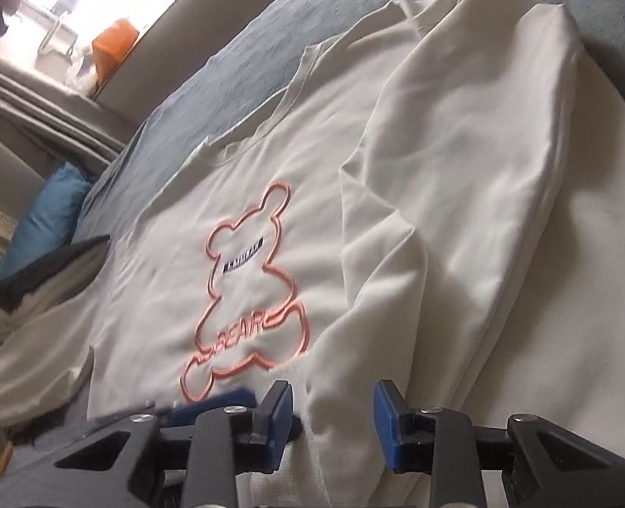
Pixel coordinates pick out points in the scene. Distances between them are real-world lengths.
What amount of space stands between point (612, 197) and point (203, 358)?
0.895 ft

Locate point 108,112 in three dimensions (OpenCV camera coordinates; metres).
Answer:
(-0.841, -0.599, 1.584)

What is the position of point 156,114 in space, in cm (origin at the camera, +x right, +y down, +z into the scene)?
(-35.2, -31.9, 89.9)

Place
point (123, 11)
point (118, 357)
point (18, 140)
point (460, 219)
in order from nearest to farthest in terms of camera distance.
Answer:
point (460, 219) → point (118, 357) → point (18, 140) → point (123, 11)

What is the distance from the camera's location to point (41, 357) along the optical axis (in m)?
0.538

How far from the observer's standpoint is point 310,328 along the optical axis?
0.775 feet

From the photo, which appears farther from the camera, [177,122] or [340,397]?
[177,122]

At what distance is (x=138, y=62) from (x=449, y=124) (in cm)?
157.5

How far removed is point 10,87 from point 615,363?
1.844 meters

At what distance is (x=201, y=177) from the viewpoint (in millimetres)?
471

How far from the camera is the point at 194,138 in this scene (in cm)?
58.5

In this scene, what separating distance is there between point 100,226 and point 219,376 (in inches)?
25.12

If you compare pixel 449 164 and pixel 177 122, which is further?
pixel 177 122

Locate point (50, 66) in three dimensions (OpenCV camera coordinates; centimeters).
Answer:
(-128.4, -94.7, 169.6)

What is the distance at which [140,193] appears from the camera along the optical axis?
25.77 inches

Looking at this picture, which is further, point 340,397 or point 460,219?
point 460,219

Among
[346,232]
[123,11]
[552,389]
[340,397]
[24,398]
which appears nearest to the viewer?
[552,389]

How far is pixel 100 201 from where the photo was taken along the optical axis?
900 millimetres

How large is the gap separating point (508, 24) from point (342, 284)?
19.3 centimetres

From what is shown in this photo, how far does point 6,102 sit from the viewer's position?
49.77 inches

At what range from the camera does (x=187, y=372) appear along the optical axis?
30.9 centimetres

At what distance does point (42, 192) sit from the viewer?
1.076 m

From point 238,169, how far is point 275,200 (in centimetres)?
9.7
